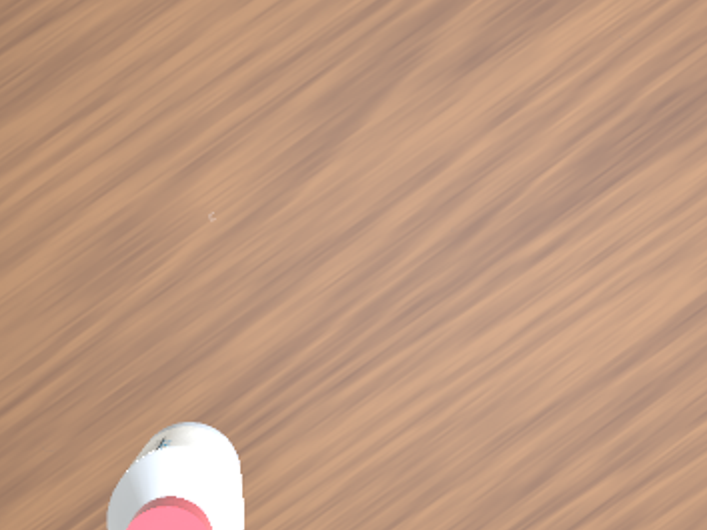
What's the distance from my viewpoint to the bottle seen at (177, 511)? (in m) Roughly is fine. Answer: 0.19 m
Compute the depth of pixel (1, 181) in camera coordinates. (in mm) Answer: 302 mm
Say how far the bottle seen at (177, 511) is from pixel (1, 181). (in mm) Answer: 201 mm
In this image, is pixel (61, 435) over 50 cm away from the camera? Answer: no
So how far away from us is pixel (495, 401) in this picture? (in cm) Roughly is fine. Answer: 34 cm
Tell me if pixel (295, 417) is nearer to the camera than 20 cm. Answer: no
